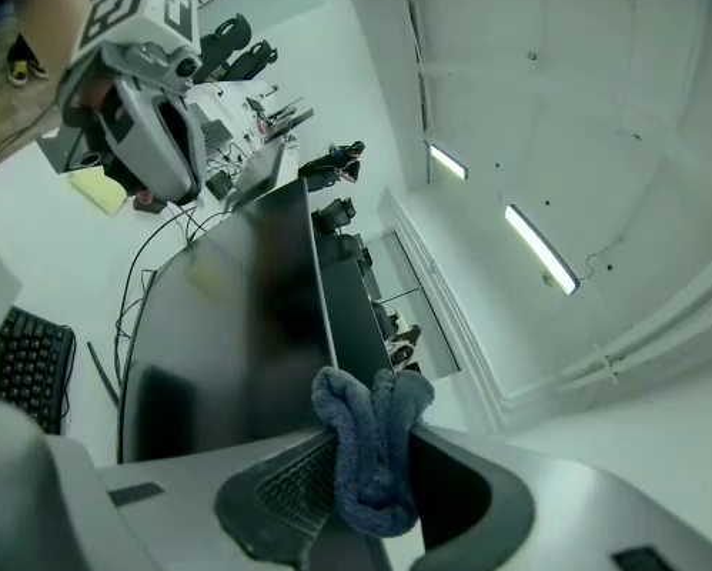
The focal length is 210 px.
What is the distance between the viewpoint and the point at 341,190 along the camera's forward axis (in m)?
4.97

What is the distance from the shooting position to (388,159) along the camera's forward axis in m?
4.67

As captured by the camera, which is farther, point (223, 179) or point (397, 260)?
point (397, 260)

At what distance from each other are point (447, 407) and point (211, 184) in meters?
3.40

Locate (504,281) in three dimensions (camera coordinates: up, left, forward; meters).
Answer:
(0.116, -2.386, 3.038)

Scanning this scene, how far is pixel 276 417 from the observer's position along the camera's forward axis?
0.420 ft

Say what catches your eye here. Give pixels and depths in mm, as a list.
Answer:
- screen (230, 330): 188 mm
- cloth (371, 451): 76 mm

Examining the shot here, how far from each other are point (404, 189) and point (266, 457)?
5.99 metres

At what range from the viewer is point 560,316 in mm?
2110

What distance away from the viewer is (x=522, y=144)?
2.04 m

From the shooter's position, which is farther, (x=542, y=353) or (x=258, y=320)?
(x=542, y=353)

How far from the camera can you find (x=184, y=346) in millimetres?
198

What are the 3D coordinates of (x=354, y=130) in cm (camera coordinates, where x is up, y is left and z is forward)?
(318.9, 8.7, 405.8)

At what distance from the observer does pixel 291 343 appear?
0.526 feet

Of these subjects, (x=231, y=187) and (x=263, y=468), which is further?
(x=231, y=187)

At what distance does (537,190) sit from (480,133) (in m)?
1.39

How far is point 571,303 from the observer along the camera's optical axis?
1.90 metres

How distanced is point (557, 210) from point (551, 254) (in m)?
0.83
